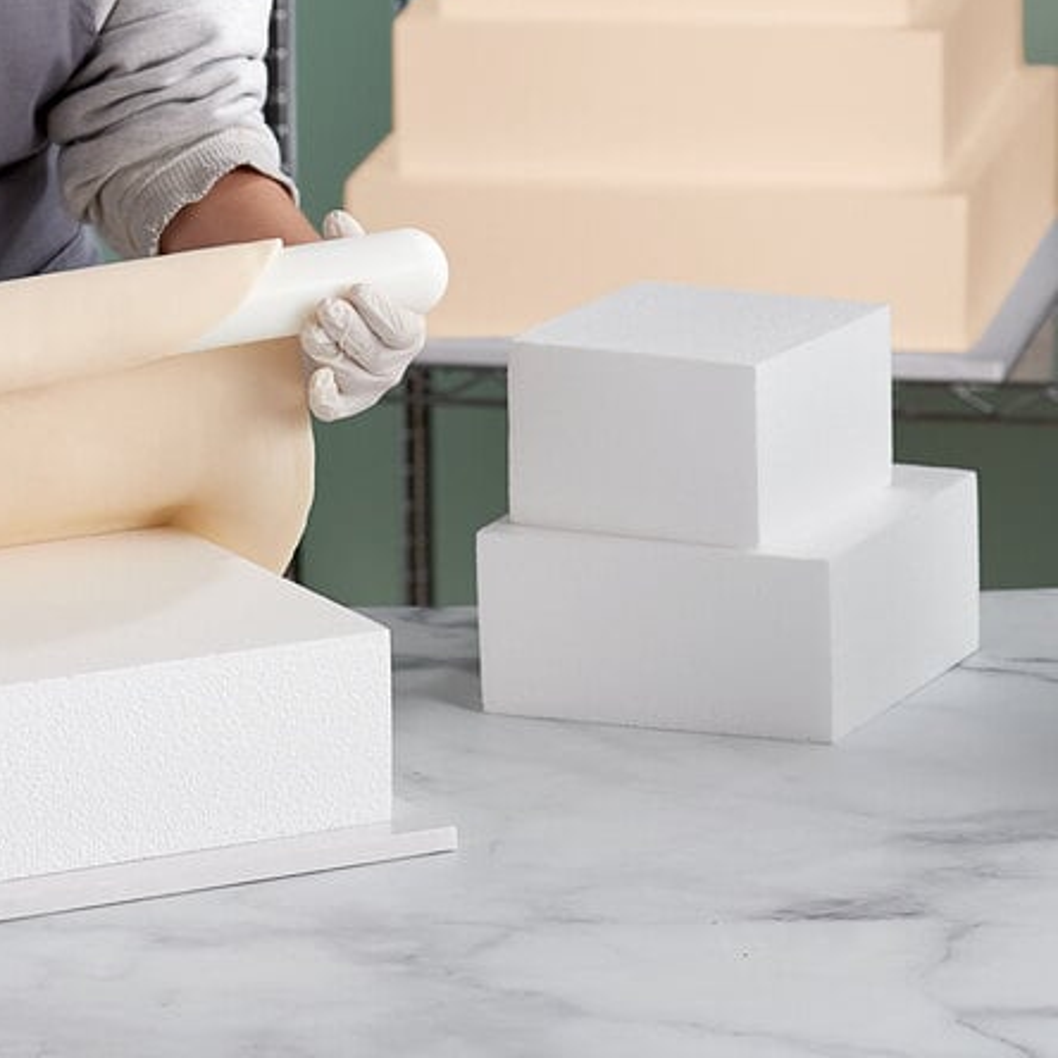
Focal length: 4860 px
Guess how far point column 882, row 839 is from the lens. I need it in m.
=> 2.39 metres.
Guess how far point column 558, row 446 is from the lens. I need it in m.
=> 2.58 metres.
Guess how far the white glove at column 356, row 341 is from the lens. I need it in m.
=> 2.54 metres.
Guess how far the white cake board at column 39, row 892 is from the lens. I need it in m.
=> 2.31 metres.
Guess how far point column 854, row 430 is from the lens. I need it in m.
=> 2.61 metres.
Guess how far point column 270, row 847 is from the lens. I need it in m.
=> 2.37 metres.
